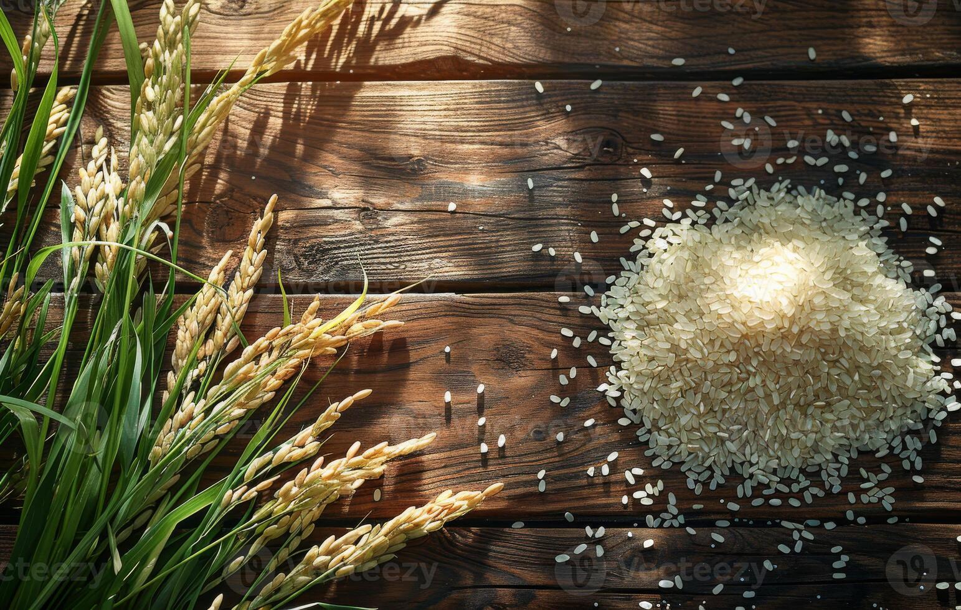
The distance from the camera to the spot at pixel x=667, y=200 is 403 mm.
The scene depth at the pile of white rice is 370 mm.
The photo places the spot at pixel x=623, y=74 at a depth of 411 mm.
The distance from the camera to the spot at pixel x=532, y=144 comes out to 408 mm.
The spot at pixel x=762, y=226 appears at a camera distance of 392 mm.
